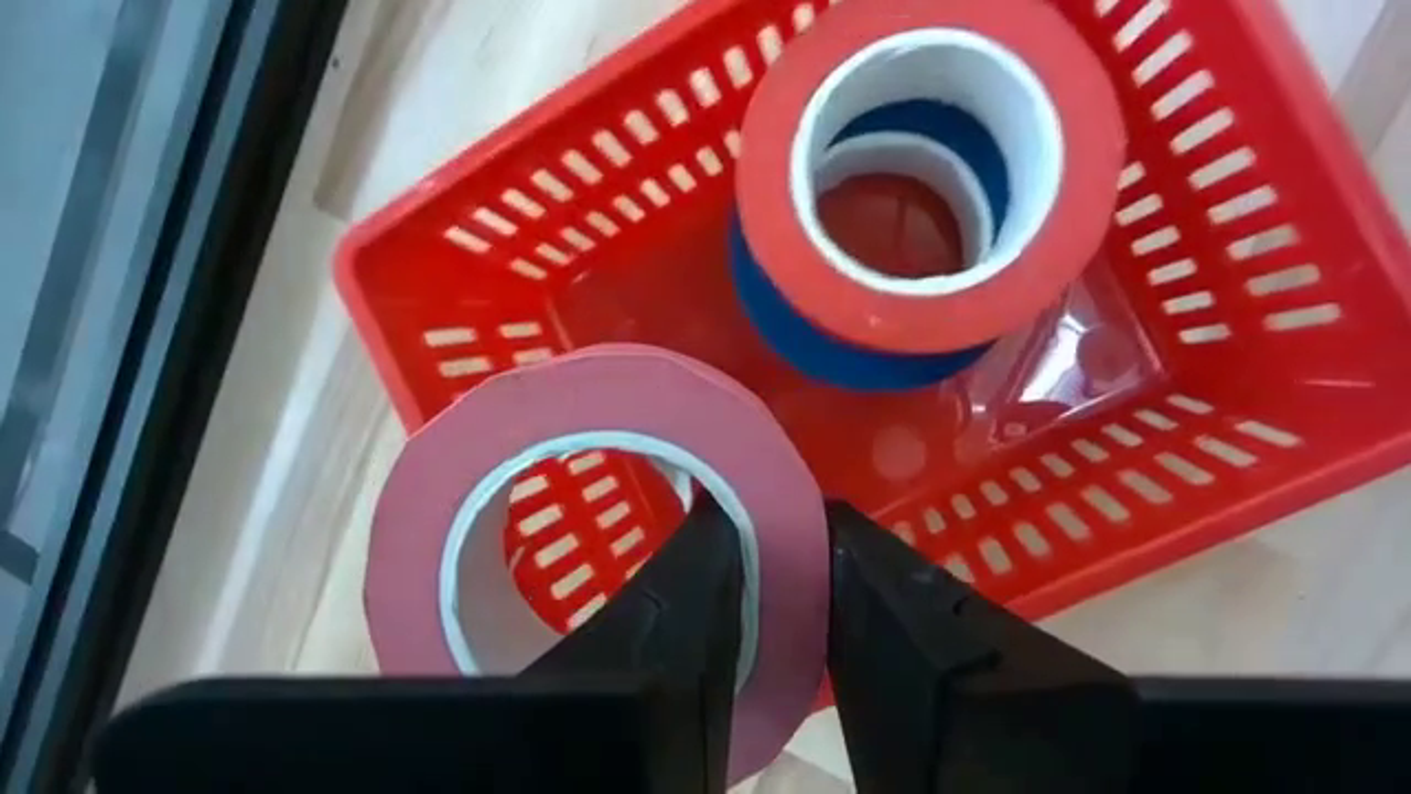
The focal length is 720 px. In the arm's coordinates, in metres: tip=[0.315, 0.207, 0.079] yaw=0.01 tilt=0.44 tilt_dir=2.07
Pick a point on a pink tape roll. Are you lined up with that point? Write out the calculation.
Pink tape roll: at (633, 398)
Going straight down, the gripper lands at: (777, 528)
Gap right in the image: about -0.016 m
Gap up in the image: about 0.019 m
Image right, in the arm's axes = (cos(yaw), sin(yaw)) = (cos(0.01), sin(0.01)) = (1.000, 0.010)
Image up, in the arm's axes = (-sin(yaw), cos(yaw)) = (-0.010, 1.000)
Move = gap right * image right + gap up * image up = -0.016 * (1.000, 0.010) + 0.019 * (-0.010, 1.000) = (-0.016, 0.019) m
New position = tip + move = (0.315, 0.207) + (-0.016, 0.019) = (0.299, 0.226) m
Length of the move = sqrt((-0.016)^2 + 0.019^2) = 0.025 m
Lined up (within 0.02 m)? 0.025 >= 0.02, so no
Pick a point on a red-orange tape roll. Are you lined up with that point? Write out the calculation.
Red-orange tape roll: at (993, 56)
Going straight down, the gripper lands at: (777, 528)
Gap right in the image: about 0.035 m
Gap up in the image: about 0.077 m
Image right, in the arm's axes = (cos(yaw), sin(yaw)) = (cos(0.01), sin(0.01)) = (1.000, 0.010)
Image up, in the arm's axes = (-sin(yaw), cos(yaw)) = (-0.010, 1.000)
Move = gap right * image right + gap up * image up = 0.035 * (1.000, 0.010) + 0.077 * (-0.010, 1.000) = (0.034, 0.077) m
New position = tip + move = (0.315, 0.207) + (0.034, 0.077) = (0.349, 0.284) m
Length of the move = sqrt(0.034^2 + 0.077^2) = 0.084 m
Lined up (within 0.02 m)? 0.084 >= 0.02, so no
